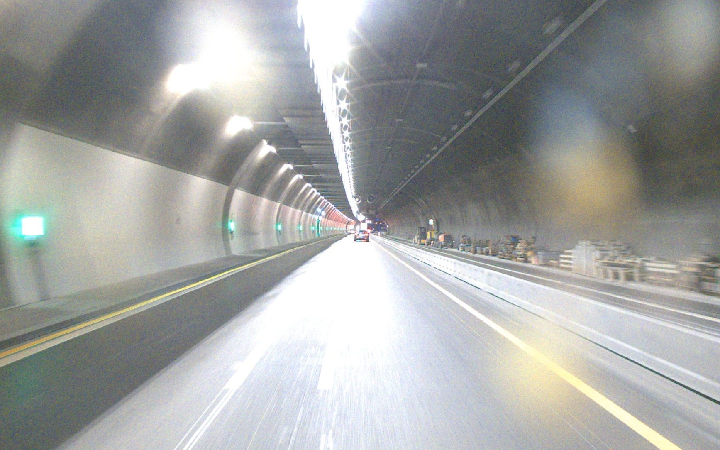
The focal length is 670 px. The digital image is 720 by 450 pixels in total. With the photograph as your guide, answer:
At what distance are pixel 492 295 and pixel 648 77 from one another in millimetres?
8400

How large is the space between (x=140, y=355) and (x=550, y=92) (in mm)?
21062

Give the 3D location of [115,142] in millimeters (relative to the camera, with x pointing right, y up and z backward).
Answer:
(-5652, 1824, -15638)

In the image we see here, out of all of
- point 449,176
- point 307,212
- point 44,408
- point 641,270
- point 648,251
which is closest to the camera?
point 44,408

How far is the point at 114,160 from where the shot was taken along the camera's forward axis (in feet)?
52.6

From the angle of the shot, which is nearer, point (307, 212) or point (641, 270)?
point (641, 270)

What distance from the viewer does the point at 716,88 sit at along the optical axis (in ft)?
56.5

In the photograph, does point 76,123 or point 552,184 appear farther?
point 552,184

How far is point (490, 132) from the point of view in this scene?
36881 mm

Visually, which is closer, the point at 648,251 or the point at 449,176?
the point at 648,251

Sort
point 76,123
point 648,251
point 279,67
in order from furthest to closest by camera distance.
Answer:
point 648,251
point 279,67
point 76,123

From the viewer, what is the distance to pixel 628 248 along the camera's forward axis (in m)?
25.7

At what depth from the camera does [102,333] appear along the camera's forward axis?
9.46 m

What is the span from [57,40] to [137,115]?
16.4ft

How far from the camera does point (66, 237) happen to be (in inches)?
544

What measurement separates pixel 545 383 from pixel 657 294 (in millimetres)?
12670

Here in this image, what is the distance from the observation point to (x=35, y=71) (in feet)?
36.3

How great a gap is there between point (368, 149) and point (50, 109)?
45.0 meters

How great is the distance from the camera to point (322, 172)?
4697cm

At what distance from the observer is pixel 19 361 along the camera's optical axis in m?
7.56

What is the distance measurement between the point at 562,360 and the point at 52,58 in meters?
9.33

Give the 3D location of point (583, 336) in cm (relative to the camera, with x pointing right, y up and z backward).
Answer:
(336, -159, -1001)

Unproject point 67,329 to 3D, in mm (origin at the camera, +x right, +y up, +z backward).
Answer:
(-4260, -1449, -9818)
